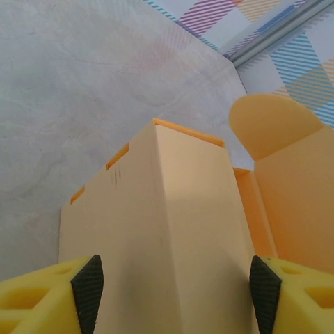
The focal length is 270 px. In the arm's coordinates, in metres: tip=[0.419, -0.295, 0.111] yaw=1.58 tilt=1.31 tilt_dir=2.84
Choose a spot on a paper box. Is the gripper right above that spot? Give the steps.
Paper box: at (164, 222)
Going straight down, the gripper lands at: (176, 271)
Error right in the picture ≈ -0.015 m
Error up in the picture ≈ 0.009 m
Picture right, in the arm's axes = (cos(yaw), sin(yaw)) = (cos(1.58), sin(1.58)) = (-0.009, 1.000)
Picture up, in the arm's axes = (-sin(yaw), cos(yaw)) = (-1.000, -0.009)
Move = error right · picture right + error up · picture up = -0.015 · (-0.009, 1.000) + 0.009 · (-1.000, -0.009) = (-0.009, -0.015) m
Target = tip + move = (0.419, -0.295) + (-0.009, -0.015) = (0.410, -0.310) m
Distance to move = √((-0.009)² + (-0.015)²) = 0.017 m
Lined up (within 0.02 m)? 0.017 < 0.02, so yes
